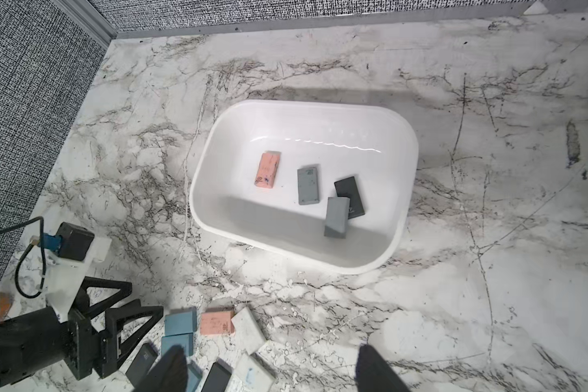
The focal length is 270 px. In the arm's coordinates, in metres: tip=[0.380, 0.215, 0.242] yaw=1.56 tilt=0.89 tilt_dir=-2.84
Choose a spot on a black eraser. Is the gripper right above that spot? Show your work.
Black eraser: at (346, 186)
Spot straight below the gripper: (348, 336)
Gap right in the image ≈ 0.013 m
Gap up in the image ≈ 0.156 m
Image right, in the arm's axes = (cos(yaw), sin(yaw)) = (cos(1.56), sin(1.56)) = (0.011, 1.000)
Image up, in the arm's axes = (-sin(yaw), cos(yaw)) = (-1.000, 0.011)
Move = gap right × image right + gap up × image up = 0.013 × (0.011, 1.000) + 0.156 × (-1.000, 0.011) = (-0.156, 0.015) m
Target = tip + move = (0.380, 0.215) + (-0.156, 0.015) = (0.224, 0.230) m
Length of the move = √((-0.156)² + 0.015²) = 0.157 m
Lined up (within 0.02 m)? 0.157 ≥ 0.02, so no
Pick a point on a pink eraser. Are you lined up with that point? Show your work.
Pink eraser: at (270, 159)
Spot straight below the gripper: (348, 336)
Gap right in the image ≈ -0.084 m
Gap up in the image ≈ 0.210 m
Image right, in the arm's axes = (cos(yaw), sin(yaw)) = (cos(1.56), sin(1.56)) = (0.011, 1.000)
Image up, in the arm's axes = (-sin(yaw), cos(yaw)) = (-1.000, 0.011)
Move = gap right × image right + gap up × image up = -0.084 × (0.011, 1.000) + 0.210 × (-1.000, 0.011) = (-0.211, -0.082) m
Target = tip + move = (0.380, 0.215) + (-0.211, -0.082) = (0.169, 0.133) m
Length of the move = √((-0.211)² + (-0.082)²) = 0.226 m
Lined up (within 0.02 m)? 0.226 ≥ 0.02, so no
